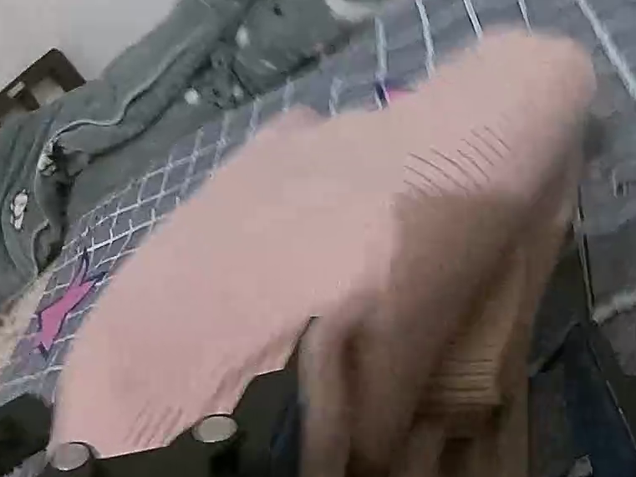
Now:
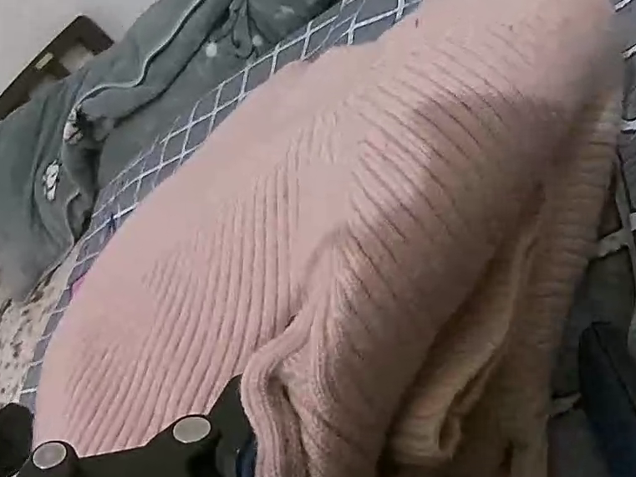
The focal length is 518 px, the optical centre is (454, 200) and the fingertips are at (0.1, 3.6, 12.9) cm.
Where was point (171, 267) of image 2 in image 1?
[188, 290]
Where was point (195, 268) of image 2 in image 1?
[212, 292]
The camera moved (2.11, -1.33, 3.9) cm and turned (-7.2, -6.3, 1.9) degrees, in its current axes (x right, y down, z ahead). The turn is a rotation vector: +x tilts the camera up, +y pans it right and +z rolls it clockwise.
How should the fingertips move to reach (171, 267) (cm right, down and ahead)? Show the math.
Match in image 1: (188, 290)
Lens distortion: too large to triangulate
Depth ≈ 13.4 cm
Right of the camera ≈ -8.3 cm
Down from the camera ≈ 1.9 cm
Offset = (right, down, depth) − fingertips = (-8.3, 1.9, 13.4) − (0.1, 3.6, 12.9) = (-8.4, -1.7, 0.5) cm
Between the fingers? no
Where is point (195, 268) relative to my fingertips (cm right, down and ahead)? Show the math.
Match in image 1: (212, 292)
Lens distortion: too large to triangulate
Depth ≈ 13.1 cm
Right of the camera ≈ -7.3 cm
Down from the camera ≈ 1.9 cm
Offset = (right, down, depth) − fingertips = (-7.3, 1.9, 13.1) − (0.1, 3.6, 12.9) = (-7.4, -1.7, 0.2) cm
Between the fingers? no
